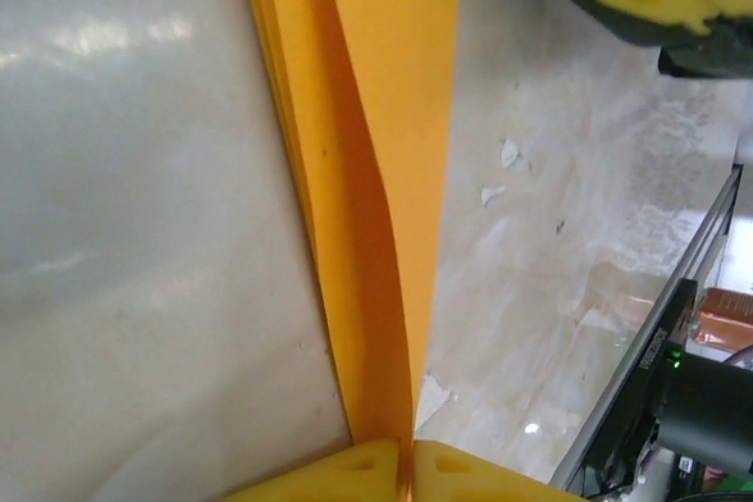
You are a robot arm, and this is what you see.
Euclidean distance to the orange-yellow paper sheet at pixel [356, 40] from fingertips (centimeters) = 7.2
